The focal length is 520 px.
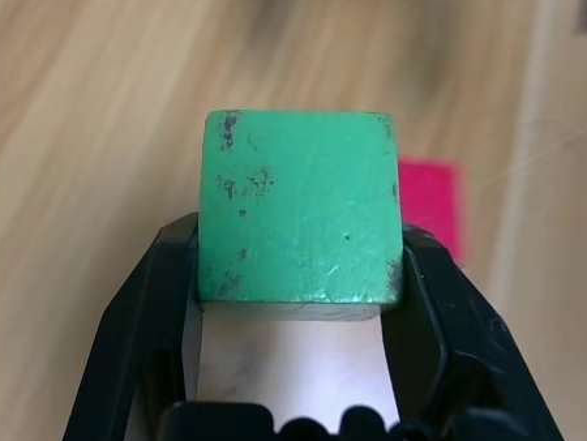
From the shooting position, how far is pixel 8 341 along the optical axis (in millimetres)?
190

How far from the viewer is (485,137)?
24.5 centimetres

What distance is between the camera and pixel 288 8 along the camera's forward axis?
0.26 metres

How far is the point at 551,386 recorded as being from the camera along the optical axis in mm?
210

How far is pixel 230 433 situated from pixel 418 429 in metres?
0.02

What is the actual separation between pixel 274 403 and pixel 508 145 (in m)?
0.16

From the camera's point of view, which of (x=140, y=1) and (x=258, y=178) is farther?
(x=140, y=1)

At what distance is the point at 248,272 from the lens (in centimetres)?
9.8

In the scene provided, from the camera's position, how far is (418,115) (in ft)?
0.80

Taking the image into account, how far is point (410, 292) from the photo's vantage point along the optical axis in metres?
0.10

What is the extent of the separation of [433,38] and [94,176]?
178 mm

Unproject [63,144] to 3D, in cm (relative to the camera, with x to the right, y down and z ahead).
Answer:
(-10.2, -3.4, 21.9)

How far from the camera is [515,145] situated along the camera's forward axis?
0.805 feet

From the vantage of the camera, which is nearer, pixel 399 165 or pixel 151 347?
pixel 151 347

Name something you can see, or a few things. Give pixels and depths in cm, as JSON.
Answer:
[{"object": "green block", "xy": [299, 208], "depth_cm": 10.1}]

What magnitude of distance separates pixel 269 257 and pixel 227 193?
15 mm

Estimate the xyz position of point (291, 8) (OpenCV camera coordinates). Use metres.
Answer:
(-0.001, -0.107, 0.257)

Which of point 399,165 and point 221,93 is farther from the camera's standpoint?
point 221,93
